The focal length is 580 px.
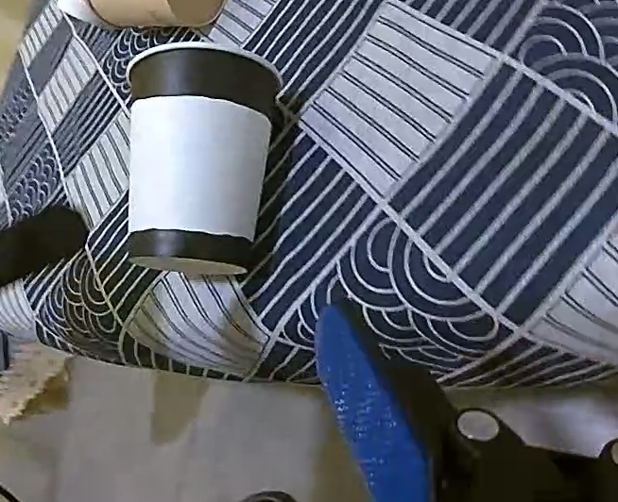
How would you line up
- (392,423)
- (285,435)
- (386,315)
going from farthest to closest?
(285,435), (386,315), (392,423)

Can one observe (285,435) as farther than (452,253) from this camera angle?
Yes

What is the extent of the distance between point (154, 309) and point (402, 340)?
0.139 metres

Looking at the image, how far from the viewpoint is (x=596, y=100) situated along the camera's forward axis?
184mm

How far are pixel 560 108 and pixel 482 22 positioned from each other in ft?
0.183

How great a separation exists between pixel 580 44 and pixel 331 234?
0.415 feet

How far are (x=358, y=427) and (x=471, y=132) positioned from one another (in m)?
0.141

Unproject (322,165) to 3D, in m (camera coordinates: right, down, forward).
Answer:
(0.006, -0.037, 0.258)

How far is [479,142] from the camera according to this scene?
209 mm

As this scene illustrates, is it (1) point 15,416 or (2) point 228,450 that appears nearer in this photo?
(1) point 15,416

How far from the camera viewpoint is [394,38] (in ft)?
0.817

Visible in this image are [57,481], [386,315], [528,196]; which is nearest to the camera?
[528,196]

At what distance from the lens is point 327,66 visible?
27.3 centimetres

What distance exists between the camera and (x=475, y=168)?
20.7 cm

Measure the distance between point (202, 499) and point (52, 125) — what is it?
56.0 cm

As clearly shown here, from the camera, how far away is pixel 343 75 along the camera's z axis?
0.873 feet

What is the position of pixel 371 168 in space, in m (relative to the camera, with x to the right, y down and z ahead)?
(0.026, -0.033, 0.238)

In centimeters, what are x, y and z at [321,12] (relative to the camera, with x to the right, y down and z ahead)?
(1.1, -12.2, 28.6)

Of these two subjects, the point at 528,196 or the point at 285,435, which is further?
the point at 285,435

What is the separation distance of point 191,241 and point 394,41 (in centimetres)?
12.6

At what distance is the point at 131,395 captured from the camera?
2.982ft

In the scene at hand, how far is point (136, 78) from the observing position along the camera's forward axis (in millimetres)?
237

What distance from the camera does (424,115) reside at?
0.228 m
